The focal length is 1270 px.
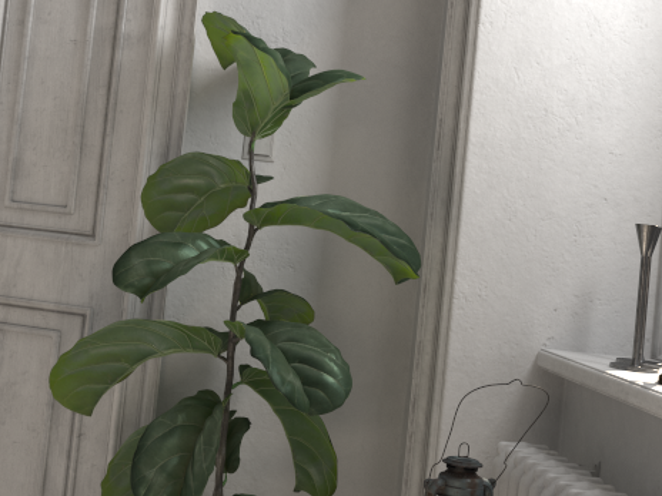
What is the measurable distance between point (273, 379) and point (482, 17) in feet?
3.12

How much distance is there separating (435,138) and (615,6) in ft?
1.63

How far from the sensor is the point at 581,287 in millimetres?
2866

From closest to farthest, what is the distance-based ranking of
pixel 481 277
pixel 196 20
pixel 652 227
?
pixel 652 227, pixel 481 277, pixel 196 20

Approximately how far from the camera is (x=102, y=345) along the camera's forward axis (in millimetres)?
2827

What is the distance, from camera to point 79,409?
289 cm

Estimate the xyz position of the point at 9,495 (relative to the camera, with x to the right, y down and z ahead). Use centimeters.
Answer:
(-81, 62, 319)

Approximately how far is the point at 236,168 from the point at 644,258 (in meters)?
0.88

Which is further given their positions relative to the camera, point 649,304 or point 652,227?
point 649,304

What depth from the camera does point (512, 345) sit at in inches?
112

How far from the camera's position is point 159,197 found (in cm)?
295

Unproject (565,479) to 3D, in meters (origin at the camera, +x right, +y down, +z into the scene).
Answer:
(0.43, 0.42, 2.39)

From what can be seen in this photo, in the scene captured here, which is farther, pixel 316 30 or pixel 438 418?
pixel 316 30

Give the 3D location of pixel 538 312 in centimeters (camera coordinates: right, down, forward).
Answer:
(46, 14, 285)

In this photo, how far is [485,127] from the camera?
2.82m

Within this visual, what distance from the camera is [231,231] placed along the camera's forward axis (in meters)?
3.12

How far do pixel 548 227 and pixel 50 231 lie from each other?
1232mm

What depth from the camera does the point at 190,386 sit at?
3.11 m

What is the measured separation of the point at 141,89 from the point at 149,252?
638 mm

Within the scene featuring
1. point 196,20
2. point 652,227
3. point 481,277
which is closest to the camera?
point 652,227

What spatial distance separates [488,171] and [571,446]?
2.03 ft

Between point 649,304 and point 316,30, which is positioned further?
point 316,30

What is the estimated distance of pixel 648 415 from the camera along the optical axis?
241cm
